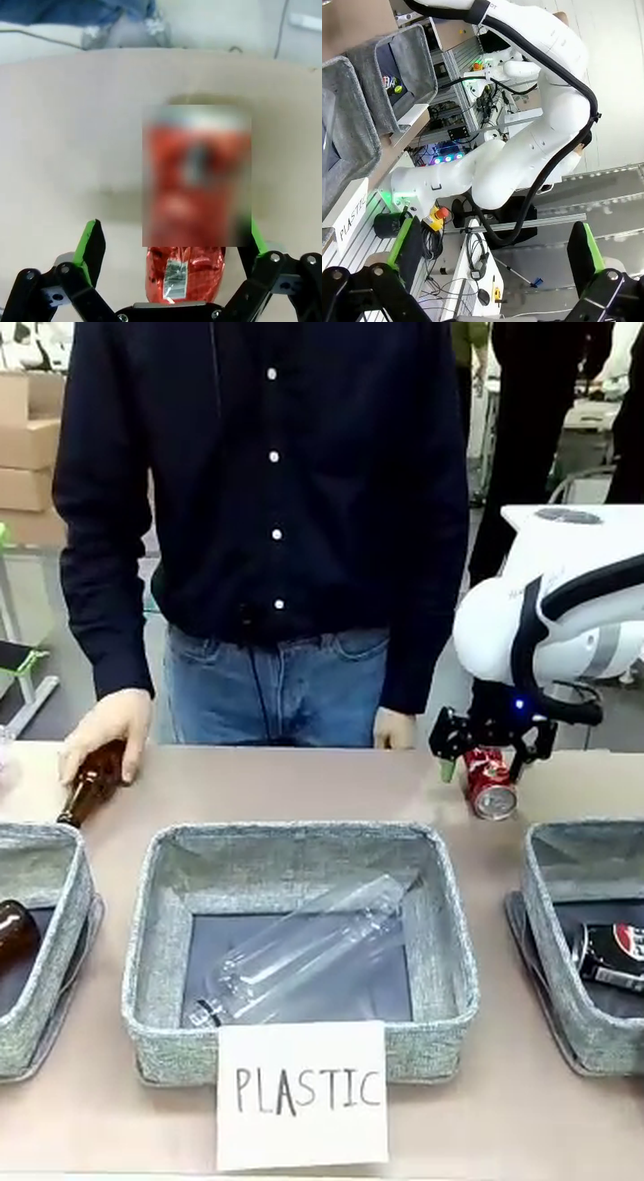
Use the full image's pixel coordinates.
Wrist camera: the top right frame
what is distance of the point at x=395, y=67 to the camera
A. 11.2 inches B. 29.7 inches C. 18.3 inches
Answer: B.
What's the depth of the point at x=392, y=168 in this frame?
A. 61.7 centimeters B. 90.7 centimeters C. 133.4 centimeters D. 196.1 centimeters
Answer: B.
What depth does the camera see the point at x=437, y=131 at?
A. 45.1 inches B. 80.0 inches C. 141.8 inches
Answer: B.
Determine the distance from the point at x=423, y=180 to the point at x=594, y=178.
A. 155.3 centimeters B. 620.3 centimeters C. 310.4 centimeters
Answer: C.
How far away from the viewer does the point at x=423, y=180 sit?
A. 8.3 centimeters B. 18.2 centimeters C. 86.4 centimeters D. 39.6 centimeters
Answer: C.
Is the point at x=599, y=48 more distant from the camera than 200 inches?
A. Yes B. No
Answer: B.
